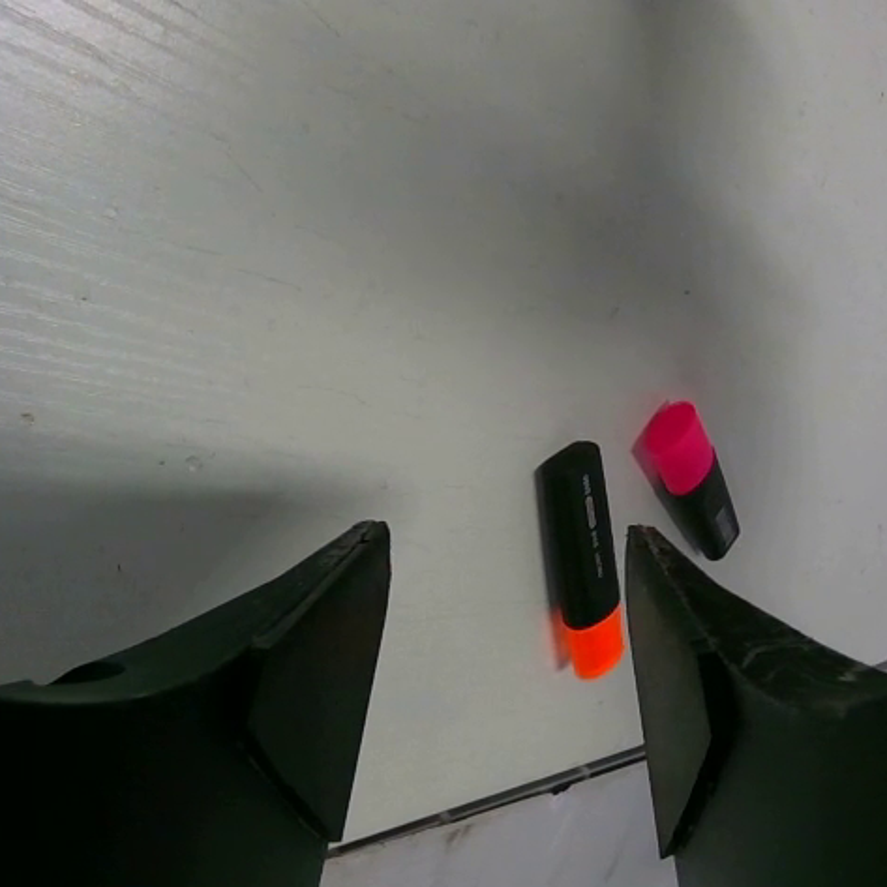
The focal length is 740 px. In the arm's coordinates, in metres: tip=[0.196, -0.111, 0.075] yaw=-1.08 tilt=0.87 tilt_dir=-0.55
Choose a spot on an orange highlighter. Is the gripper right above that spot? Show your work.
Orange highlighter: at (572, 497)
Going straight down, the gripper lands at: (331, 439)
Offset right in the picture ≈ 0.080 m
Offset up in the picture ≈ -0.046 m
Picture right, in the arm's axes = (cos(yaw), sin(yaw)) = (cos(-1.08), sin(-1.08)) = (0.471, -0.882)
Picture up, in the arm's axes = (-sin(yaw), cos(yaw)) = (0.882, 0.471)
Move = offset right * picture right + offset up * picture up = 0.080 * (0.471, -0.882) + (-0.046) * (0.882, 0.471) = (-0.003, -0.092) m
Target = tip + move = (0.196, -0.111) + (-0.003, -0.092) = (0.193, -0.203) m
Distance to move = sqrt((-0.003)^2 + (-0.092)^2) = 0.092 m
Lined up (within 0.02 m)? 0.092 >= 0.02, so no
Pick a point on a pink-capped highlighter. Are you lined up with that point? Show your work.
Pink-capped highlighter: at (681, 454)
Going straight down, the gripper lands at: (331, 439)
Offset right in the picture ≈ 0.136 m
Offset up in the picture ≈ -0.048 m
Picture right, in the arm's axes = (cos(yaw), sin(yaw)) = (cos(-1.08), sin(-1.08)) = (0.471, -0.882)
Picture up, in the arm's axes = (-sin(yaw), cos(yaw)) = (0.882, 0.471)
Move = offset right * picture right + offset up * picture up = 0.136 * (0.471, -0.882) + (-0.048) * (0.882, 0.471) = (0.022, -0.143) m
Target = tip + move = (0.196, -0.111) + (0.022, -0.143) = (0.218, -0.254) m
Distance to move = sqrt(0.022^2 + (-0.143)^2) = 0.145 m
Lined up (within 0.02 m)? 0.145 >= 0.02, so no
